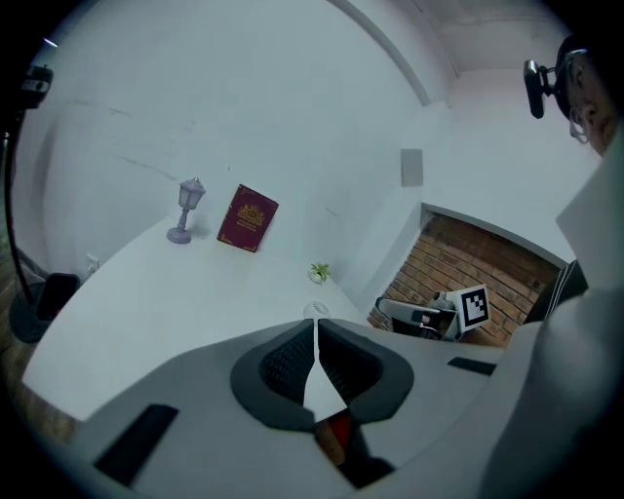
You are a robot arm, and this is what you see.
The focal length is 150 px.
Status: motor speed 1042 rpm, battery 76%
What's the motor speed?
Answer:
The motor speed is 1042 rpm.
What is the depth separation between the point at (314, 311) and the surface at (229, 168), the farther of the two in cm? A rough figure will do. Leave out the unit.
Answer:
8
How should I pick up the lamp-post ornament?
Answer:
Grip its slim post gently
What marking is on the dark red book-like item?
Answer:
A gold crest with lettering
Need depth of the surface at (340, 170) from the camera. In cm, please. A rough figure will do. Leave out the unit.
Answer:
63
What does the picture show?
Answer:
A gripper faces a white table holding a small lamp-post ornament, a dark red book-like item and a little green plant, with a person at the right and another device near a brick wall.
What's the range from the camera to the surface at (425, 132) in cm? A rough figure will do. Leave out the unit.
Answer:
61
